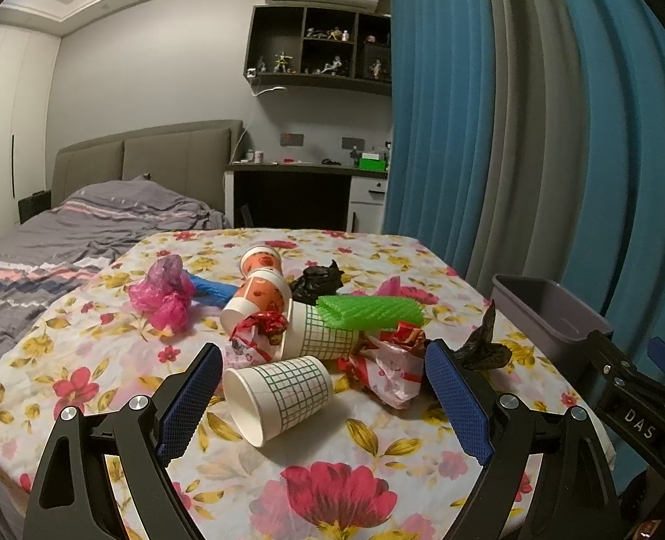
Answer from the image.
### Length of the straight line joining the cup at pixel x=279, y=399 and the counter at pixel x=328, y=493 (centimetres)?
approx 8.5 cm

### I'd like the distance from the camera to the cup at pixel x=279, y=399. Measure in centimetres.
18.7 cm, roughly.

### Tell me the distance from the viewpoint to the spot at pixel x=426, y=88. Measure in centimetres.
The depth is 98.3 cm.

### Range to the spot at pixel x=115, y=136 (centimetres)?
I'd estimate 154.5 cm.

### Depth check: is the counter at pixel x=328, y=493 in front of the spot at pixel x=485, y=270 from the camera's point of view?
yes

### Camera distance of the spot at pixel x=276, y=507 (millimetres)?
About 143 mm from the camera.

